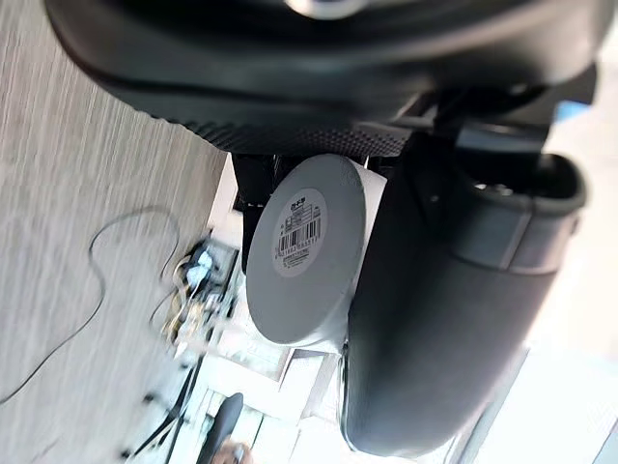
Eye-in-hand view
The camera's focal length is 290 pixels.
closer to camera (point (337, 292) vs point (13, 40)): point (337, 292)
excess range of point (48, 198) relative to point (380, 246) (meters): 0.745
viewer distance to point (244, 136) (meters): 0.089
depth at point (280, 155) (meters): 0.113
